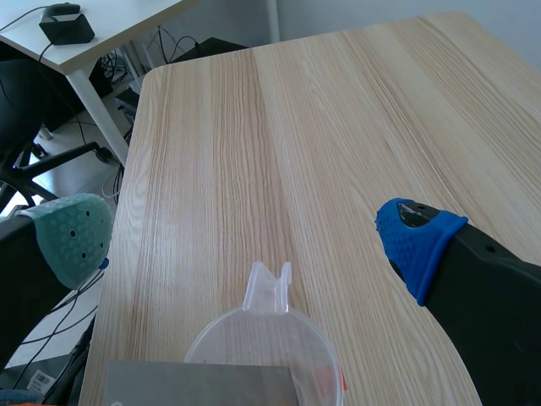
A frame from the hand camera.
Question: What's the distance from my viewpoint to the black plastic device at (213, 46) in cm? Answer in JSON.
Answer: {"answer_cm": 103.4}

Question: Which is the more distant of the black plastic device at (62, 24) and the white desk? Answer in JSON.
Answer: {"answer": "white desk"}

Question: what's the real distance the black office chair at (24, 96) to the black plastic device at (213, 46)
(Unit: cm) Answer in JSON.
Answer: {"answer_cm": 69.5}

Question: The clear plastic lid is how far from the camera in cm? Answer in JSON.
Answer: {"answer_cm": 28.8}

